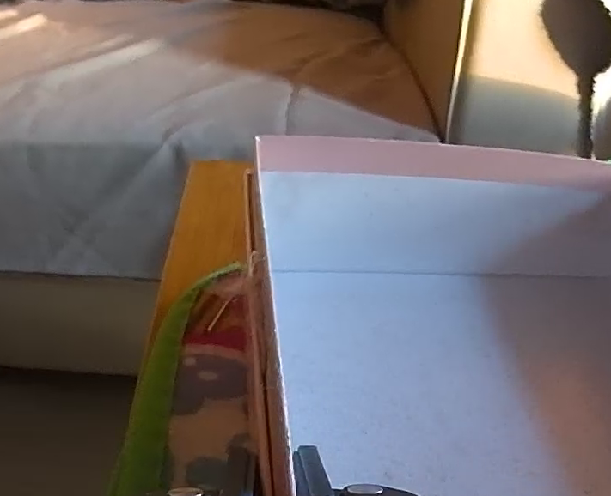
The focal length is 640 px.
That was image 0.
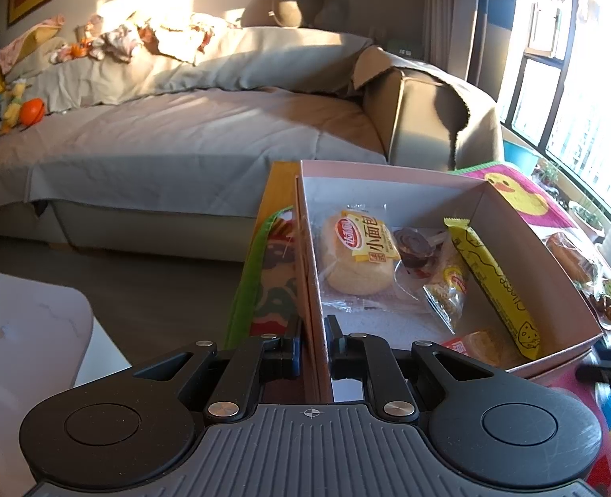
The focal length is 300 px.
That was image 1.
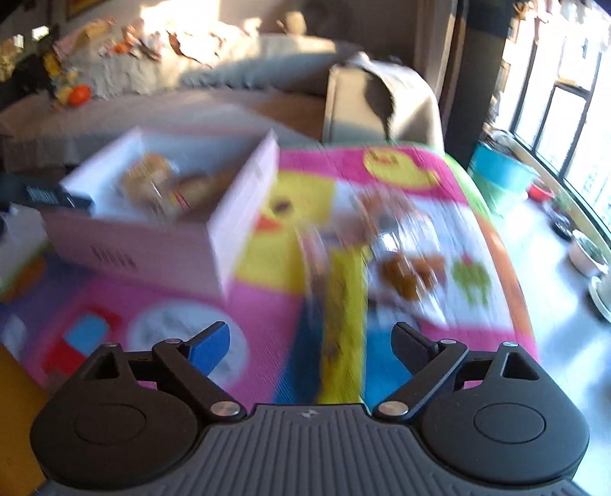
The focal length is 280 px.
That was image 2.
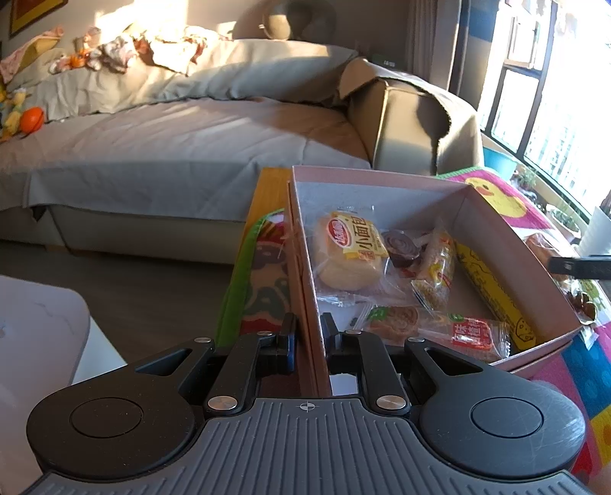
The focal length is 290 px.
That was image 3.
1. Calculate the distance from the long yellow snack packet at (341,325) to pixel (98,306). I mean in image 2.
distance from the long yellow snack packet at (341,325) to pixel (98,306) is roughly 197 mm
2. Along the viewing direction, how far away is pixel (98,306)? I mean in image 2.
Measured from the camera, pixel (98,306) is 186 mm away.
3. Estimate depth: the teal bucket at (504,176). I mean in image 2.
The picture puts the teal bucket at (504,176) at a depth of 1020 mm.
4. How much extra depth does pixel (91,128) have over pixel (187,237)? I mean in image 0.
Pixel (91,128) is farther from the camera than pixel (187,237) by 323 mm.
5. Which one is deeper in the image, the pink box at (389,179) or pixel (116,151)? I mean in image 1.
Given pixel (116,151) and the pink box at (389,179), the farther one from the lens is pixel (116,151).
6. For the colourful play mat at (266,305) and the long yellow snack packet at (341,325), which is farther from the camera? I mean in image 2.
Of the colourful play mat at (266,305) and the long yellow snack packet at (341,325), the one sitting further away is the colourful play mat.
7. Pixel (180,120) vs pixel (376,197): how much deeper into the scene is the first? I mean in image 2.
With pixel (376,197) set to zero depth, pixel (180,120) sits at 489 mm.
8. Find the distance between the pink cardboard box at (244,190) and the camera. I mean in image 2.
The range from the camera to the pink cardboard box at (244,190) is 232 mm.
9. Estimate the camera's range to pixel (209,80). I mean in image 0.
The estimated depth of pixel (209,80) from the camera is 726 mm.
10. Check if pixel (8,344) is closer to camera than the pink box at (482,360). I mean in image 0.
No
